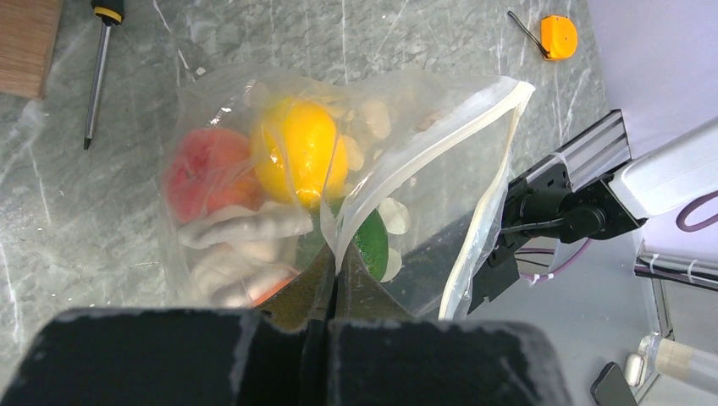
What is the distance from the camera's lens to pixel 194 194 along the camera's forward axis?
29.0cm

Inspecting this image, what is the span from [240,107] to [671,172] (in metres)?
0.396

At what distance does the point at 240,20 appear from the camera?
1.060 ft

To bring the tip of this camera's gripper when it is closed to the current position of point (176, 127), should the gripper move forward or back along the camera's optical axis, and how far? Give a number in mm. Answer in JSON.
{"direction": "forward", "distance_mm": 155}

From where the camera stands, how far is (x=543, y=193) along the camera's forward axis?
483 millimetres

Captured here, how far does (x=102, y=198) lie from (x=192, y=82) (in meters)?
0.118

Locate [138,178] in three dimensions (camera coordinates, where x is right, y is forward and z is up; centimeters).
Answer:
(-17.7, 29.3, 2.2)

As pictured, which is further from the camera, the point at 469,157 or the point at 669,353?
the point at 669,353

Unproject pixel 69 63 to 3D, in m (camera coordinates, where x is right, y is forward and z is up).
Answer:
(-0.214, 0.267, 0.105)

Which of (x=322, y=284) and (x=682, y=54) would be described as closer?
(x=322, y=284)

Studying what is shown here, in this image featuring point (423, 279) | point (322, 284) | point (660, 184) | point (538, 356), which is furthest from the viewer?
point (423, 279)

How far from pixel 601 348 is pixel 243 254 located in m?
0.688

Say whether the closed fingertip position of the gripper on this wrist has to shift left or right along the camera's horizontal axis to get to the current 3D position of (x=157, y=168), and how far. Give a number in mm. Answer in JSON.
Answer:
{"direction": "left", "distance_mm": 159}

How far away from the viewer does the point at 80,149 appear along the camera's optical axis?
10.77 inches

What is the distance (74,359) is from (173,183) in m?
0.300

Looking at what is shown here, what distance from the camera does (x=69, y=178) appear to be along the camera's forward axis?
0.271 m

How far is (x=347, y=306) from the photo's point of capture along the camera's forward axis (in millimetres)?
81

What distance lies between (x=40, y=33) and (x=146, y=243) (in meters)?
0.164

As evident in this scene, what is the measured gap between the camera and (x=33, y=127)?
260 millimetres

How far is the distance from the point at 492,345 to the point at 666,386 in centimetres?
100.2

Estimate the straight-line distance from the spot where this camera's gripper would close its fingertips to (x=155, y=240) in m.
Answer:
0.222

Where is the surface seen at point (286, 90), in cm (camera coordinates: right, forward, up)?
(-6.7, 34.3, 10.8)

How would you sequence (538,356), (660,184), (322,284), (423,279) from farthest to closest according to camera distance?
(423,279) → (660,184) → (322,284) → (538,356)

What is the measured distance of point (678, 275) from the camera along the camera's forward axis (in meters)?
0.636

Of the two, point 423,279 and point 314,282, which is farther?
point 423,279

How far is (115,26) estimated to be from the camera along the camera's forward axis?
10.99 inches

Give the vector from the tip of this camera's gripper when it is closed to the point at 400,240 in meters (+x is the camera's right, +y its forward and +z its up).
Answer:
(0.054, 0.269, -0.023)
